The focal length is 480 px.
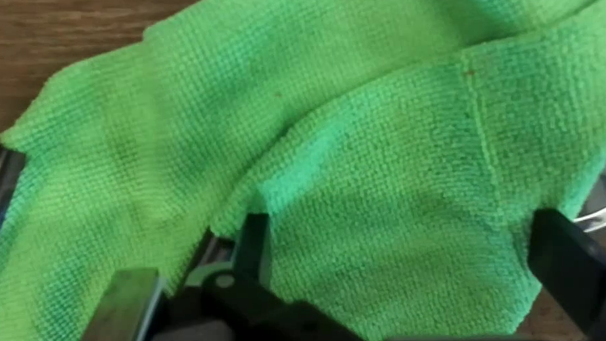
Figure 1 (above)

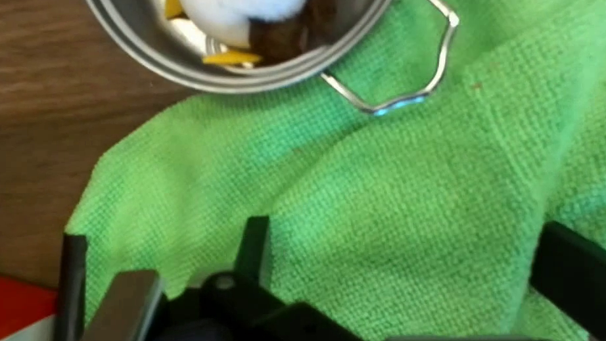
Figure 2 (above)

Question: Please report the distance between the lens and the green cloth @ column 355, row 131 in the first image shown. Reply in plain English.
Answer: The camera is separated from the green cloth @ column 355, row 131 in the first image shown by 148 millimetres.

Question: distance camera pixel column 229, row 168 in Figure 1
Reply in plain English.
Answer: The z-distance from the camera to pixel column 229, row 168 in Figure 1 is 154 millimetres.

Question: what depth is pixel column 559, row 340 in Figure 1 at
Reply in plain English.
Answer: Along the camera's viewing axis, pixel column 559, row 340 in Figure 1 is 185 millimetres out.

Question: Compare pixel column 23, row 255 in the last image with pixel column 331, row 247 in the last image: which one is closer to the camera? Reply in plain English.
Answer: Between pixel column 23, row 255 in the last image and pixel column 331, row 247 in the last image, the one that comes first in depth is pixel column 331, row 247 in the last image.

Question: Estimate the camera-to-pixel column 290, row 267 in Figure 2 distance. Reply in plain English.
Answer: Looking through the camera, pixel column 290, row 267 in Figure 2 is about 158 millimetres away.

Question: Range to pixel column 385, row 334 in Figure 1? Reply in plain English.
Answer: Seen from the camera, pixel column 385, row 334 in Figure 1 lies at a depth of 162 millimetres.

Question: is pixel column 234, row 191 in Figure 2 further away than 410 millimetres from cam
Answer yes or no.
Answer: No

